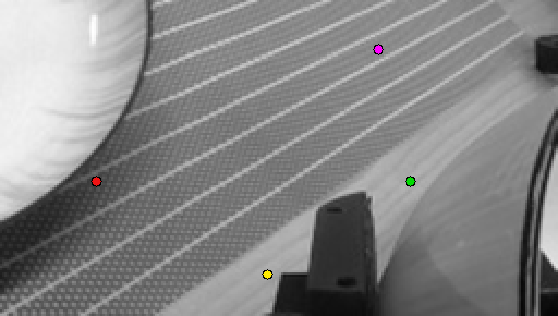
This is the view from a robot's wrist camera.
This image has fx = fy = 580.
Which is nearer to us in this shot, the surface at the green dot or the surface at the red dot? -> surface at the red dot
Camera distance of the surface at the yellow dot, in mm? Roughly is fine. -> 207
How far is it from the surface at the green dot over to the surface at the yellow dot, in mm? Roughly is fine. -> 82
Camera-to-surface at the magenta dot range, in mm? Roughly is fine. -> 282
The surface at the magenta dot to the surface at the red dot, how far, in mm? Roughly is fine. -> 147
